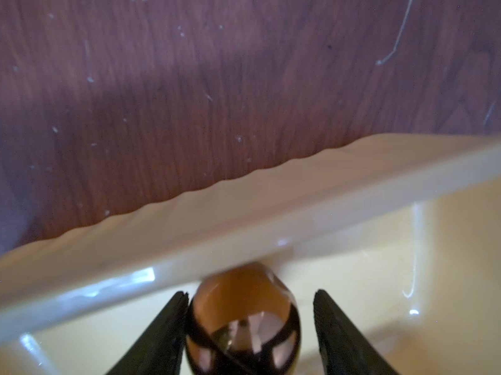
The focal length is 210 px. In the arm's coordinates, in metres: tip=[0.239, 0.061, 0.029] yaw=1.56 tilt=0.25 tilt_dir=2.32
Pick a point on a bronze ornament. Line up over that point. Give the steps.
Bronze ornament: at (242, 324)
Spot straight below the gripper: (254, 304)
Error right in the picture ≈ -0.008 m
Error up in the picture ≈ 0.015 m (measured in the arm's xy plane; from this camera angle, the point appears below the landing spot)
Picture right, in the arm's axes = (cos(yaw), sin(yaw)) = (cos(1.56), sin(1.56)) = (0.011, 1.000)
Picture up, in the arm's axes = (-sin(yaw), cos(yaw)) = (-1.000, 0.011)
Move = error right × picture right + error up × picture up = -0.008 × (0.011, 1.000) + 0.015 × (-1.000, 0.011) = (-0.015, -0.008) m
Goal = tip + move = (0.239, 0.061) + (-0.015, -0.008) = (0.224, 0.053) m
Length of the move = √((-0.015)² + (-0.008)²) = 0.017 m
Lined up to begin with (within 0.02 m)? 0.017 < 0.02, so yes
